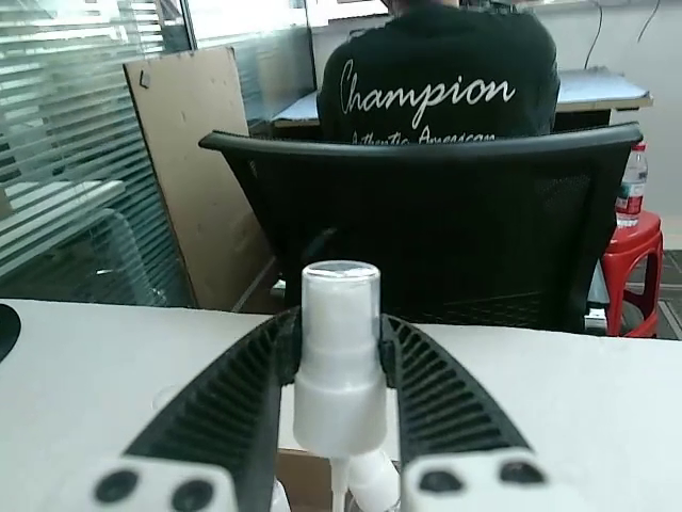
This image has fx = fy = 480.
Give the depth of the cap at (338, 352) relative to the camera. Looking through the camera, the cap at (338, 352) is about 0.127m away.
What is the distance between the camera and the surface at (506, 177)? In camera coordinates, the surface at (506, 177) has a depth of 0.508m.
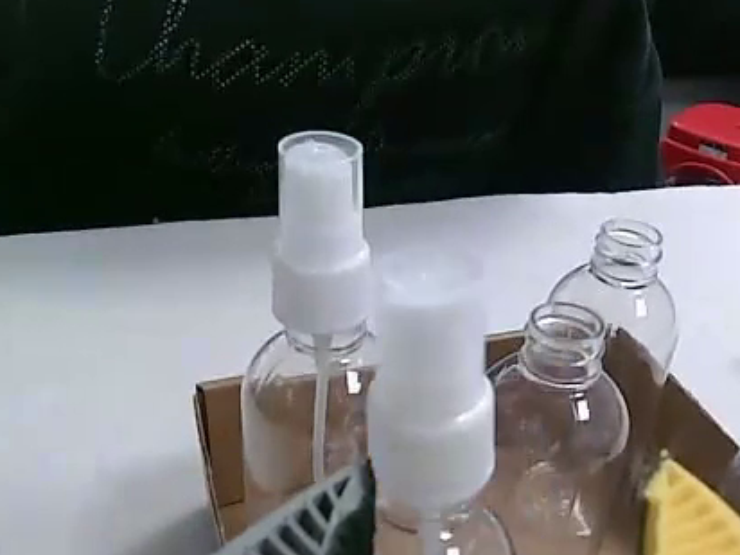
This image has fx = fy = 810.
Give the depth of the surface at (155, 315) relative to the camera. Looking through the camera, the surface at (155, 315) is about 0.413m away.
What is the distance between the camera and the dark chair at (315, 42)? In camera coordinates, the dark chair at (315, 42) has a depth of 0.527m.
